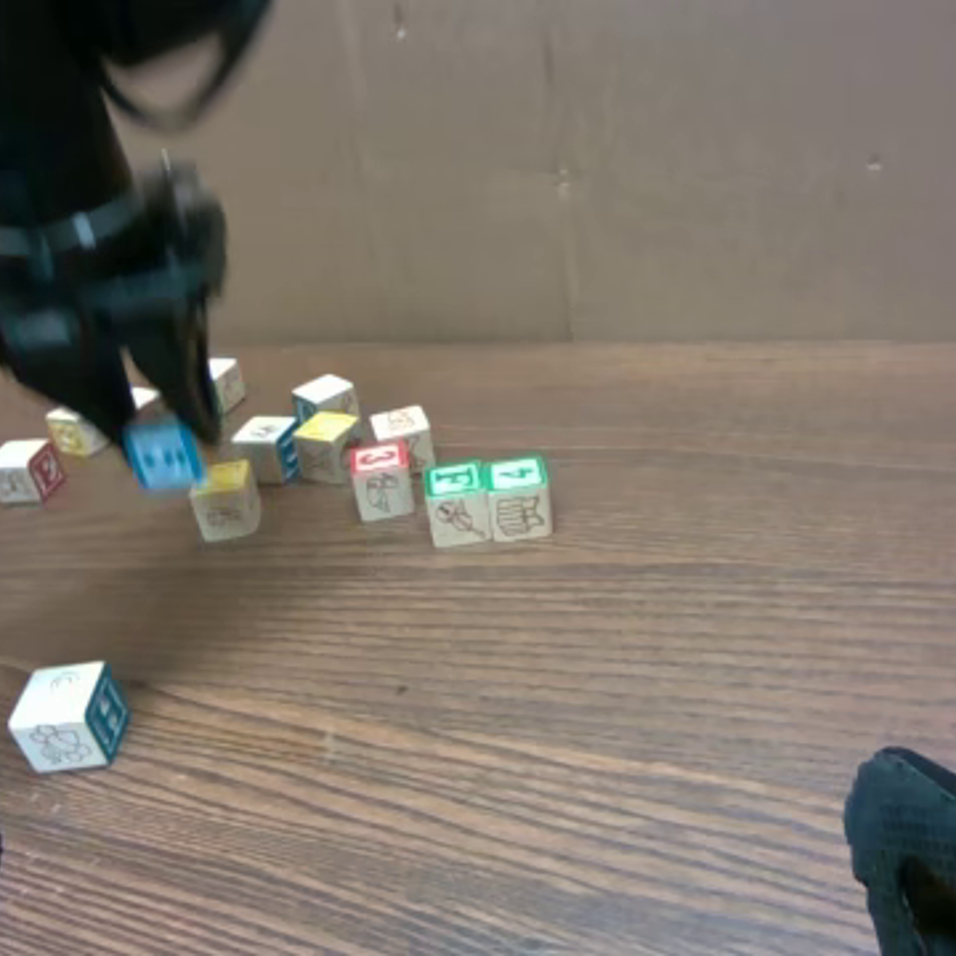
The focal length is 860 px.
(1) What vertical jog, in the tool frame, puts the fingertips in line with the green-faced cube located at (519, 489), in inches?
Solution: The gripper's vertical error to the green-faced cube located at (519, 489), expressed in its own frame, is 4.3 inches down.
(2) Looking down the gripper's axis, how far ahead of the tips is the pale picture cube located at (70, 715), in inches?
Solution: 7.3 inches ahead.
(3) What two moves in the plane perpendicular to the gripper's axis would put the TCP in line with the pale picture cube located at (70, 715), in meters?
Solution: Move the gripper 0.144 meters left and 0.148 meters down.
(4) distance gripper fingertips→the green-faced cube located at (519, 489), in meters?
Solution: That's about 0.328 meters.
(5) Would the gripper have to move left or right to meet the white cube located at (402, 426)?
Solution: Left, I think.
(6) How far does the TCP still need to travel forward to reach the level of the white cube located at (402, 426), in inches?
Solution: Roughly 15.3 inches.
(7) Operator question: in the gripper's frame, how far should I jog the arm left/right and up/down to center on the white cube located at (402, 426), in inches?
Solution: The alignment correction needed for the white cube located at (402, 426) in the tool frame is 1.0 inches left and 4.3 inches down.
